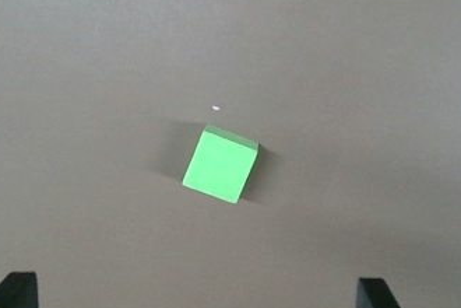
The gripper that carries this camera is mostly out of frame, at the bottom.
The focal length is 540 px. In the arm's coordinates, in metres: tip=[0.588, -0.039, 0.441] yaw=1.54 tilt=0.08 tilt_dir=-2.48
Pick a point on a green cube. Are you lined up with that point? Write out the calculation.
Green cube: at (222, 160)
Going straight down, the gripper lands at: (243, 151)
Offset right in the picture ≈ -0.022 m
Offset up in the picture ≈ -0.008 m
Picture right, in the arm's axes = (cos(yaw), sin(yaw)) = (cos(1.54), sin(1.54)) = (0.031, 1.000)
Picture up, in the arm's axes = (-sin(yaw), cos(yaw)) = (-1.000, 0.031)
Move = offset right × picture right + offset up × picture up = -0.022 × (0.031, 1.000) + (-0.008) × (-1.000, 0.031) = (0.007, -0.022) m
Target = tip + move = (0.588, -0.039) + (0.007, -0.022) = (0.595, -0.061) m
Distance to move = √(0.007² + (-0.022)²) = 0.023 m
Lined up (within 0.02 m)? 0.023 ≥ 0.02, so no
